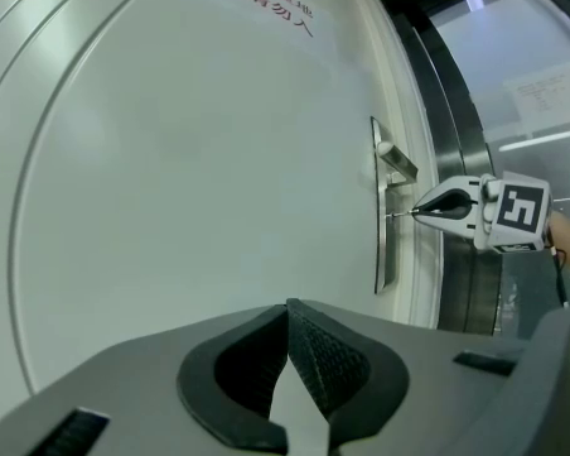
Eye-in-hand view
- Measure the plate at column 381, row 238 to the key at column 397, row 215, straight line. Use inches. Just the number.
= 2.9
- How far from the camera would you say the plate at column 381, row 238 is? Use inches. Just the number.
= 12.2
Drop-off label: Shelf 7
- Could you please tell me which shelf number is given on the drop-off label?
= The label gives shelf 7.
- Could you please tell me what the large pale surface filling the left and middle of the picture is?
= It appears to be a white door.
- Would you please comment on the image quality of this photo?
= The photo is somewhat soft and grainy, with noticeable wide-angle distortion.
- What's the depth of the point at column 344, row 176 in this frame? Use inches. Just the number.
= 10.4
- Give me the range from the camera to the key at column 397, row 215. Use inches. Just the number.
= 13.4
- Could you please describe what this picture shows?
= A wide-angle view from a gripper shows a white door with a metal handle and red writing near the top, while a second gripper with a black-and-white square marker holds a thin metal item at the lock.
